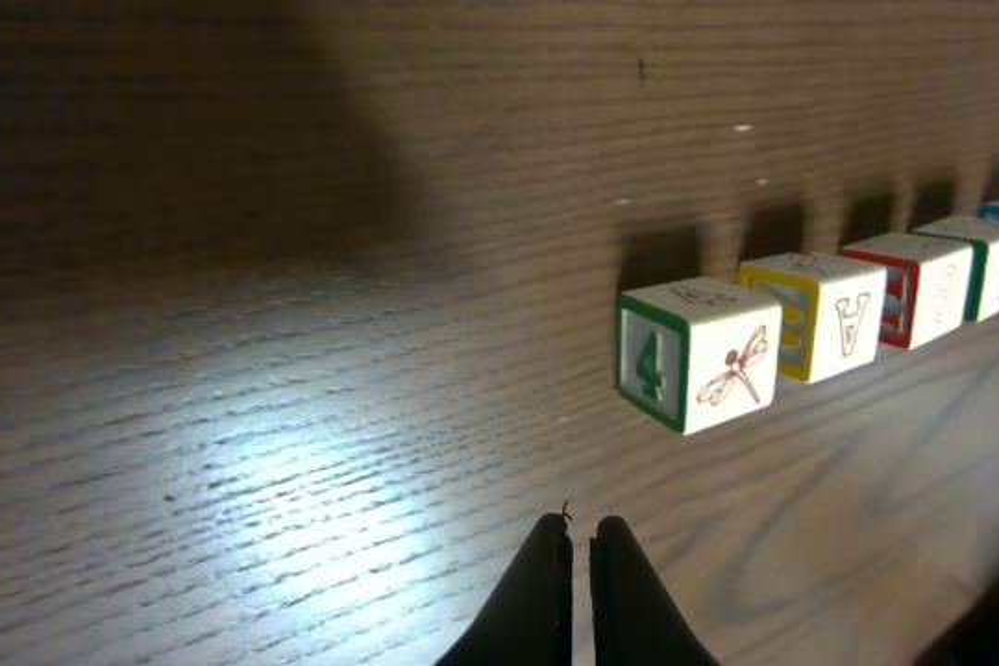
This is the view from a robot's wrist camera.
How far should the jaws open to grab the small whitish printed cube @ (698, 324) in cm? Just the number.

4.1

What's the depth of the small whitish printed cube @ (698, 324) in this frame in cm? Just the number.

13.6

